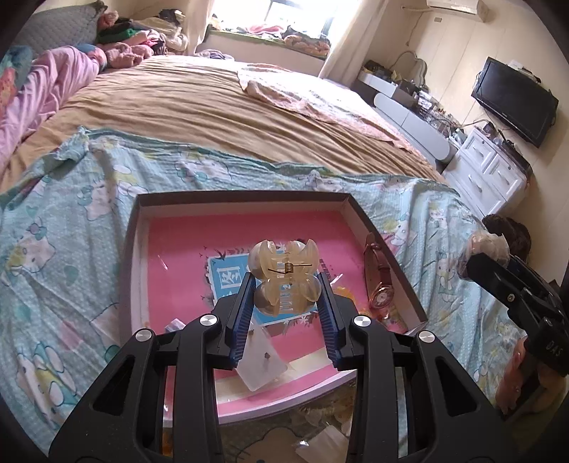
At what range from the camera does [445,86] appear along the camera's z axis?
1375mm

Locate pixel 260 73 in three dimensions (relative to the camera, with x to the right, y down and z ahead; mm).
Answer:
(-133, -862, 1003)

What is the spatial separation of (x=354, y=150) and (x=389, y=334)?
0.59 metres

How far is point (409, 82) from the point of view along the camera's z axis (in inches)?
66.86

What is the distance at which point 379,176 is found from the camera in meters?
0.48

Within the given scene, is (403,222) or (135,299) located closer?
(135,299)

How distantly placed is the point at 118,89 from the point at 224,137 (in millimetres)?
558

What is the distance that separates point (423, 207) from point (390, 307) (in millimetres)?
318

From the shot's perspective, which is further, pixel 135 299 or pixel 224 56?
pixel 224 56

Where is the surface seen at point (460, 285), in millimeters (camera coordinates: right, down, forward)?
(351, 116, 320)

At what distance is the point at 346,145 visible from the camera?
0.56 meters

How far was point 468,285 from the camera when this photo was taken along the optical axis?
12.88 inches

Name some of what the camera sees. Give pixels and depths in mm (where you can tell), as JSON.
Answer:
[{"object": "rose-gold watch", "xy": [379, 285], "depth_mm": 230}, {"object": "cartoon-print sheet", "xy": [71, 221]}, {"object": "pink-lined box", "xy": [245, 203], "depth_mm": 272}, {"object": "translucent beige hair clip", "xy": [285, 276], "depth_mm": 104}]

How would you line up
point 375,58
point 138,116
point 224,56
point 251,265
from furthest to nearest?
point 375,58 → point 224,56 → point 138,116 → point 251,265

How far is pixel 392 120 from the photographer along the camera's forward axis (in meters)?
1.73

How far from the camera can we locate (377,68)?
2071 millimetres

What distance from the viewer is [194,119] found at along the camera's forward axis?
43.8 cm

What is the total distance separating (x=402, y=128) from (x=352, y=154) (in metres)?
1.57
